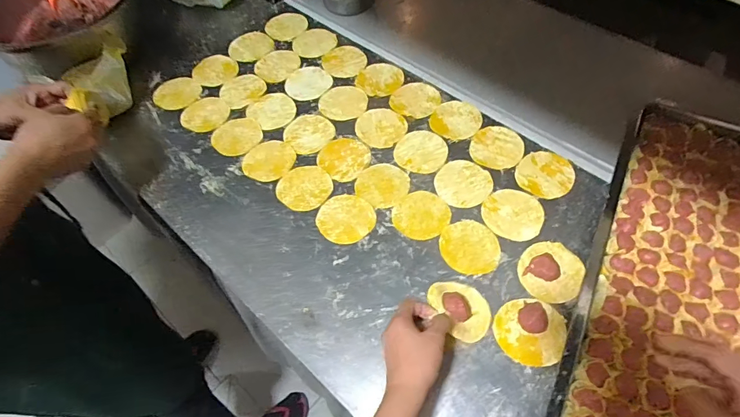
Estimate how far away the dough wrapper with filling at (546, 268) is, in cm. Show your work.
Opposite edges: (516, 271), (585, 271)
True size ≈ 9.0 cm
Size in pixels = 585 − 516 = 69 px
Focal length ≈ 420 px
Depth = focal length × true size ÷ size in pixels = 420 × 9.0 ÷ 69 = 54.8 cm
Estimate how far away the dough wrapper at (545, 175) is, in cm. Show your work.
Opposite edges: (514, 175), (575, 175)
True size ≈ 9.3 cm
Size in pixels = 575 − 514 = 61 px
Depth = focal length × true size ÷ size in pixels = 420 × 9.3 ÷ 61 = 64.0 cm
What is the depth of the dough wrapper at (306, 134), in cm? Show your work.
Opposite edges: (293, 148), (327, 119)
True size ≈ 7.6 cm
Size in pixels = √((327 − 293)² + (148 − 119)²) = 45 px
Depth = focal length × true size ÷ size in pixels = 420 × 7.6 ÷ 45 = 70.9 cm
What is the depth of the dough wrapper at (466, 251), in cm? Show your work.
Opposite edges: (438, 247), (500, 247)
True size ≈ 8.5 cm
Size in pixels = 500 − 438 = 62 px
Depth = focal length × true size ÷ size in pixels = 420 × 8.5 ÷ 62 = 57.6 cm
